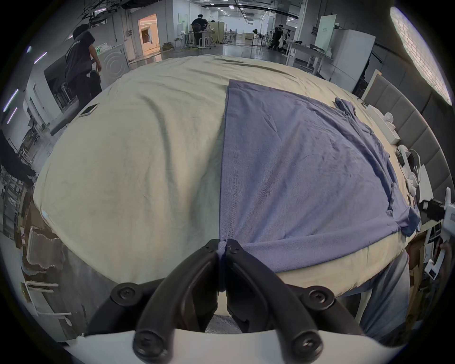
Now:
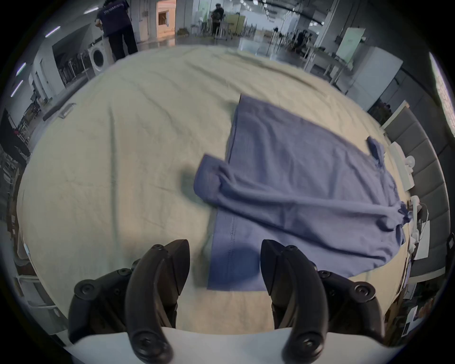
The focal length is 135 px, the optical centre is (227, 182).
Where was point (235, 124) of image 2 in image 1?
[229, 92]
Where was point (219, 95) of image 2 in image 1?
[217, 82]
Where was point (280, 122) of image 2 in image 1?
[256, 90]
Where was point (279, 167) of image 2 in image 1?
[256, 106]
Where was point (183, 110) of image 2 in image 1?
[198, 90]
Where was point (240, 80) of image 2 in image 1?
[228, 74]
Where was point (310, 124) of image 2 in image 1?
[277, 91]
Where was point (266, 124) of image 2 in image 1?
[247, 91]
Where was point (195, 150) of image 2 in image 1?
[210, 102]
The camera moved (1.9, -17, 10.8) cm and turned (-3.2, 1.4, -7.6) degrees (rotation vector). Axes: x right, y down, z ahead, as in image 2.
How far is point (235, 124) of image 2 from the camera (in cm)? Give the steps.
In image 1: (229, 92)
Lens distortion: too large to triangulate
Depth by eye: about 19.4 cm
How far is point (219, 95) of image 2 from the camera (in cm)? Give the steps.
In image 1: (217, 82)
Lens distortion: too large to triangulate
Depth by eye: about 22.6 cm
